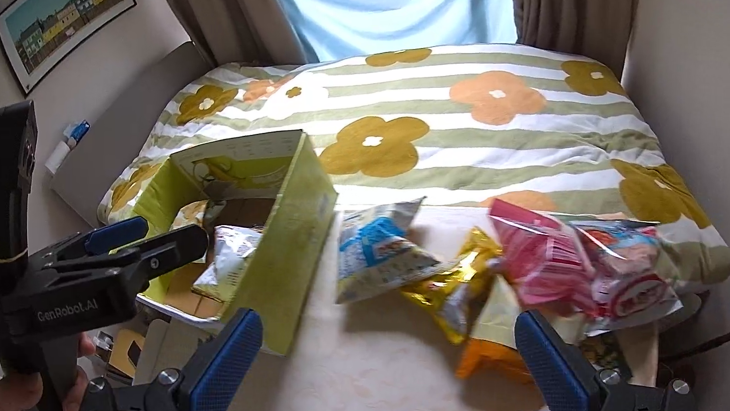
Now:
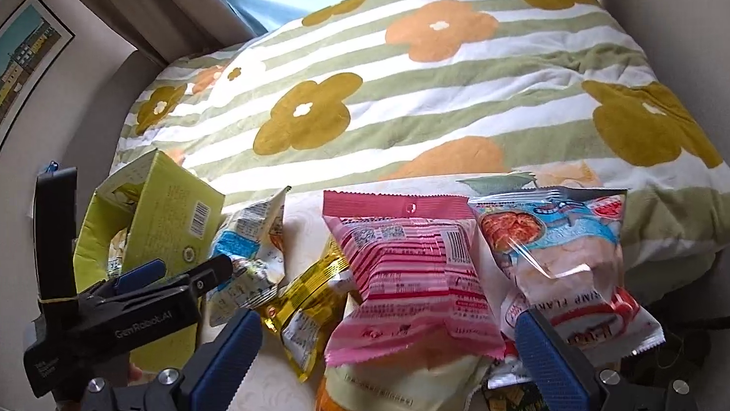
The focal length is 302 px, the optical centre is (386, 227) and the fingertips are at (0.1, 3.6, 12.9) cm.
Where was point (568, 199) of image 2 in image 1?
[626, 227]
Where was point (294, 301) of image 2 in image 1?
[459, 276]
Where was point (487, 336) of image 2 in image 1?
[589, 301]
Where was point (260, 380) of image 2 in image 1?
[383, 356]
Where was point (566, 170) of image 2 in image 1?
[613, 215]
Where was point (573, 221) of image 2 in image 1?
[633, 236]
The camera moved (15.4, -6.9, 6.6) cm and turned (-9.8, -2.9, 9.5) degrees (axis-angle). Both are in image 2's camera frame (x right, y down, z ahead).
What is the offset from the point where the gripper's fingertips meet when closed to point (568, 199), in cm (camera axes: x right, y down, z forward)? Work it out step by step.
Same point in image 1: (626, 227)
Lens distortion: too large to triangulate
Depth ~ 16.8 cm
Right of the camera ~ 11.7 cm
Down from the camera ~ -1.7 cm
From the fingertips = (right, down, depth) - fingertips = (11.7, -1.7, 16.8) - (0.1, 3.6, 12.9) = (11.6, -5.3, 3.9) cm
Between the fingers? no
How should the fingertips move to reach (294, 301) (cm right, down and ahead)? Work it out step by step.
Same point in image 1: (459, 276)
Lens distortion: small
With the camera's turn undone = (459, 276) rotated by (9.8, 2.9, -9.5) degrees = (477, 210)
Shift in x = 477 - 294 = 183 px
Pixels from centre = 477 - 386 = 91 px
Depth = (focal length * move right - pixels from centre * move ahead) / shift = (302 * 15.4 - 91 * 6.6) / 183 = (4650.8 - 600.6) / 183 = 4050.2 / 183 = 22.1 cm
Right of the camera ~ -7.1 cm
Down from the camera ~ 5.7 cm
From the fingertips = (right, down, depth) - fingertips = (-7.1, 5.7, 22.1) - (0.1, 3.6, 12.9) = (-7.2, 2.1, 9.2) cm
Between the fingers? no
